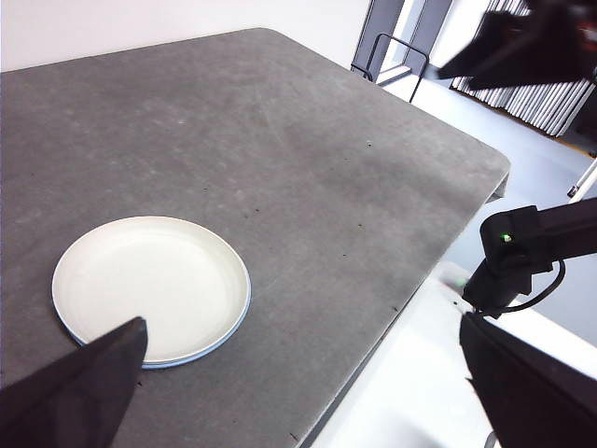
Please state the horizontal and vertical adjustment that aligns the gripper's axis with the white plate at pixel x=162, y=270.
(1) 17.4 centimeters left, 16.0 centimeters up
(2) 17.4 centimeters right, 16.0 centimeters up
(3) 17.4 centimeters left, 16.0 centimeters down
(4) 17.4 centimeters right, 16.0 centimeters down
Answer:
(3) 17.4 centimeters left, 16.0 centimeters down
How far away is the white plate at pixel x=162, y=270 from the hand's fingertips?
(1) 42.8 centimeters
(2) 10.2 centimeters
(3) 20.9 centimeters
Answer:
(1) 42.8 centimeters
